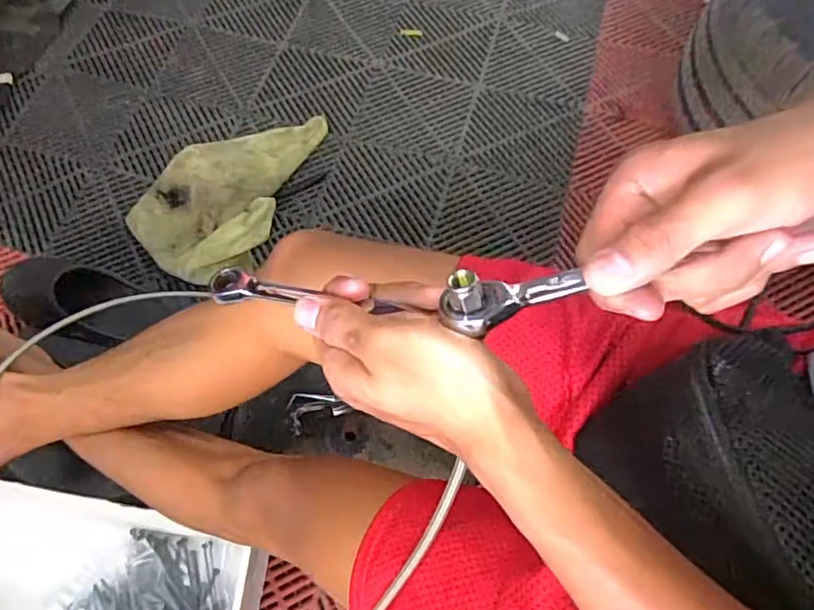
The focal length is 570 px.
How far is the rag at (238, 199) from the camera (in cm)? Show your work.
Edge pixels: (320, 115), (184, 282)
Real span: about 36.2 cm
Apparent span = sqrt((320 - 184)^2 + (282 - 115)^2) = 215 px
Depth = focal length * real span / apparent span = 570 * 36.2 / 215 = 96.0 cm
